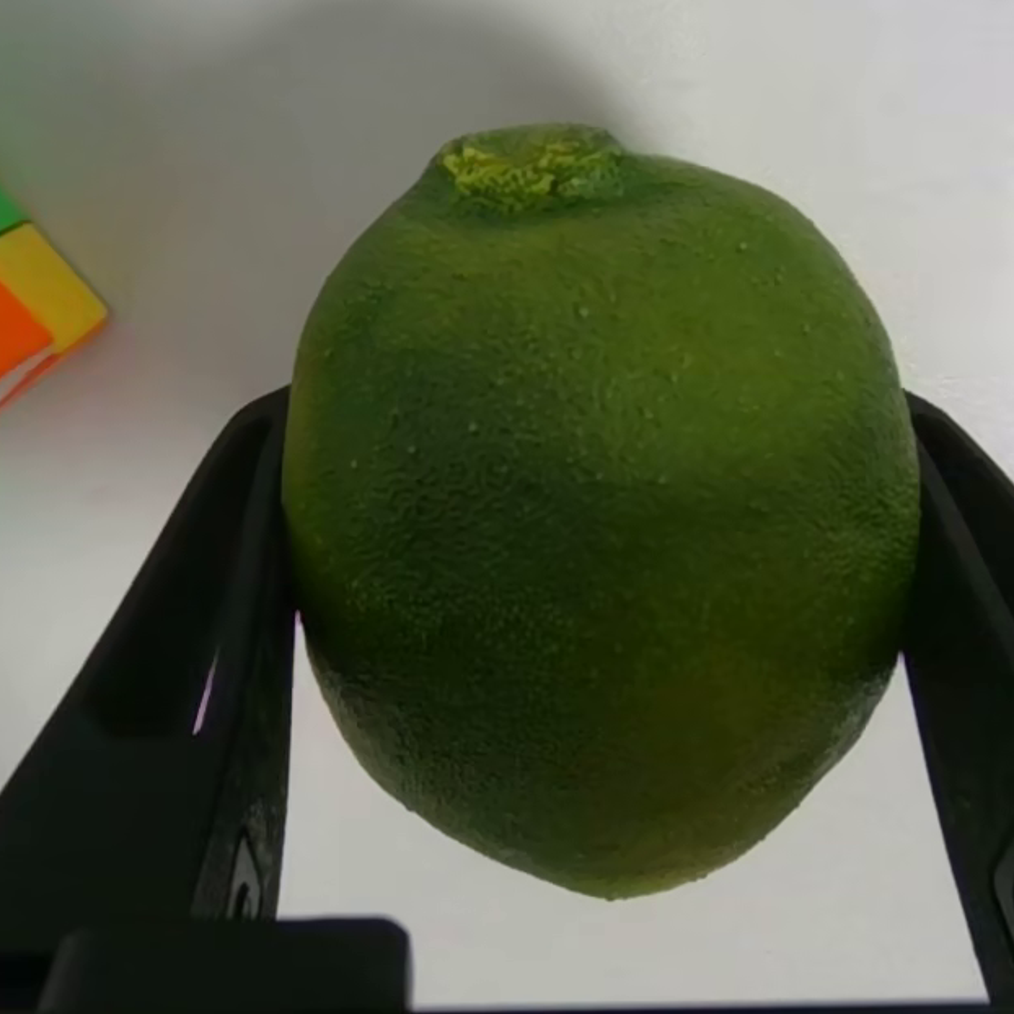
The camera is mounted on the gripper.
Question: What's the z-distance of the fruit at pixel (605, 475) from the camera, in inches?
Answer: 3.4in.

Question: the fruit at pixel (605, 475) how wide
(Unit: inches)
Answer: 2.4in.

